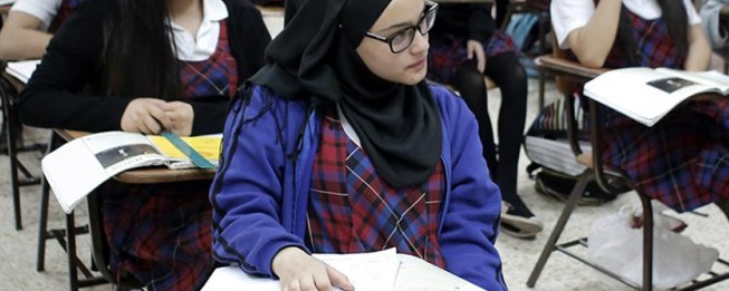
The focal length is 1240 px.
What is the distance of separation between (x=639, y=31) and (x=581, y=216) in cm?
89

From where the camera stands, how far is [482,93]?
401 centimetres

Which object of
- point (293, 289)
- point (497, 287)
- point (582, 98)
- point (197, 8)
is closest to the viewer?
point (293, 289)

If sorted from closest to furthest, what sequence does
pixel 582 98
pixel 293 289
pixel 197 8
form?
1. pixel 293 289
2. pixel 197 8
3. pixel 582 98

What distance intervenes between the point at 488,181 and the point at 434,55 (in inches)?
83.6

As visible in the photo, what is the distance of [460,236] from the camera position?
1913mm

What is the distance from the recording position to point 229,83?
9.02ft

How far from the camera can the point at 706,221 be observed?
3.99 m

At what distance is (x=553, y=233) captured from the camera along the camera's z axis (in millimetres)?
3384

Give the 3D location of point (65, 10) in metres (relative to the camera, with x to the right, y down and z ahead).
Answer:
(-0.80, -0.36, 3.35)

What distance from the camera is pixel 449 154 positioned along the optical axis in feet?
6.42

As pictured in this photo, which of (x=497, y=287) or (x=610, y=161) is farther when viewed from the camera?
(x=610, y=161)

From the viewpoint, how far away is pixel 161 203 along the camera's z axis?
2.52 m

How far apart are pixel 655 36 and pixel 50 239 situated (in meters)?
1.85

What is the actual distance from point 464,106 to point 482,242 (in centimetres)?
25

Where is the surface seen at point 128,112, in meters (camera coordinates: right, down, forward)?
(-0.48, -0.07, 2.54)

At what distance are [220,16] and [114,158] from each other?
601 mm

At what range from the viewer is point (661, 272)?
3278 millimetres

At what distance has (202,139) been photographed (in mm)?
2503

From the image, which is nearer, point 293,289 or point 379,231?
point 293,289

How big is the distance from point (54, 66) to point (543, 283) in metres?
1.51

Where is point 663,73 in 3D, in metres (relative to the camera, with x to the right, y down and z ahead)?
(0.70, -0.17, 2.92)

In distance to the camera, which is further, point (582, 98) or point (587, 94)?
point (582, 98)
